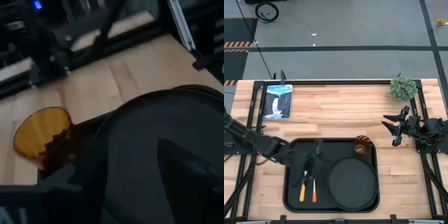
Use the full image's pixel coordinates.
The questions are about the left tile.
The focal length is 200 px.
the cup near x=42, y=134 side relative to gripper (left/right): left
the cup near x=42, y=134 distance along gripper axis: 6.7 inches
